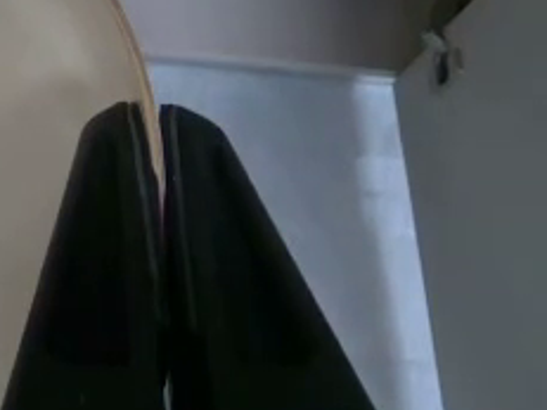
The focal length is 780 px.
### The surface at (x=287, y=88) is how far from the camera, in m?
0.838

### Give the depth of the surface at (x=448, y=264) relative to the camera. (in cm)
65.3

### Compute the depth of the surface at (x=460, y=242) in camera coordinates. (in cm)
62.4

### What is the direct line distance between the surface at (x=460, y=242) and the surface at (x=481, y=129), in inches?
3.8

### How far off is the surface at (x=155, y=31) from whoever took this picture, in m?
0.701

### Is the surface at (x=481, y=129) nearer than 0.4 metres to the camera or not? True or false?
false

